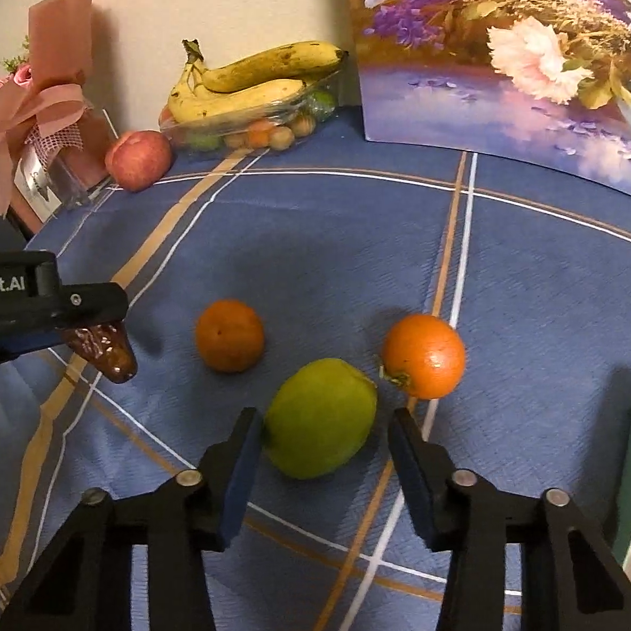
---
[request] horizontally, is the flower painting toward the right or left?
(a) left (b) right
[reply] b
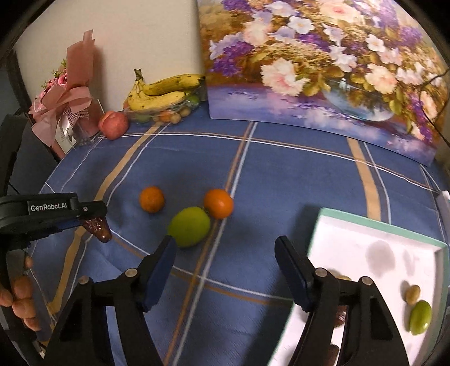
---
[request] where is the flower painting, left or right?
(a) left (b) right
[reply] b
